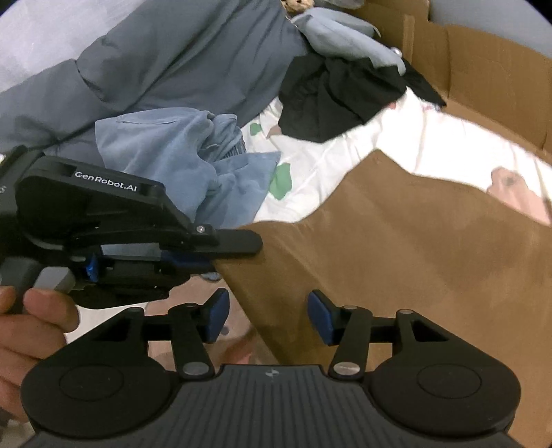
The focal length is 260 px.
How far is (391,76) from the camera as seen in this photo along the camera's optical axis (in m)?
0.385

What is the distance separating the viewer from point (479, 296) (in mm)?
204

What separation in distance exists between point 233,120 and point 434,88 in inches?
21.51

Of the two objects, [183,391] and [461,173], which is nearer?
[183,391]

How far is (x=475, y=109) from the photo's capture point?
43.9 centimetres

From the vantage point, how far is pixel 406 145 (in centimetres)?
37.9

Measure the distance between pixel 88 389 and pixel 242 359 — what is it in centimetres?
21.9

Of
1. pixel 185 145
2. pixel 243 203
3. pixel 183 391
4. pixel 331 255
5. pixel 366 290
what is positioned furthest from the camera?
pixel 243 203

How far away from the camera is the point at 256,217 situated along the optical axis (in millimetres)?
362

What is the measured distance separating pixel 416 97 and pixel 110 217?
0.565 metres

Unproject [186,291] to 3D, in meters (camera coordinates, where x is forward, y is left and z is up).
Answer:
(0.321, 0.118, -0.075)

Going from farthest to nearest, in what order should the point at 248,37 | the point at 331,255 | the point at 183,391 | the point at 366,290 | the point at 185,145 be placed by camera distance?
1. the point at 248,37
2. the point at 185,145
3. the point at 331,255
4. the point at 366,290
5. the point at 183,391

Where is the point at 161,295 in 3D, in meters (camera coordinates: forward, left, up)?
(0.172, 0.084, -0.045)

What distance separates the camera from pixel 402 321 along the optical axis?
3.15 inches

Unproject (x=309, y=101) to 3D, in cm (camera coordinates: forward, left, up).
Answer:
(46.2, -6.8, 26.5)

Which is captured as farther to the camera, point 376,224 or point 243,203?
point 243,203

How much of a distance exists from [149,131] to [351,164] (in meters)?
0.312

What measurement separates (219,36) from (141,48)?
17.4 cm

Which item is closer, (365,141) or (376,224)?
(376,224)

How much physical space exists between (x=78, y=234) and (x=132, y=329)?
7.6cm

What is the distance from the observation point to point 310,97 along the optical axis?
0.464 m

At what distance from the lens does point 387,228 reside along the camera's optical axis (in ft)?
0.928

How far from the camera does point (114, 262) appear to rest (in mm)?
154
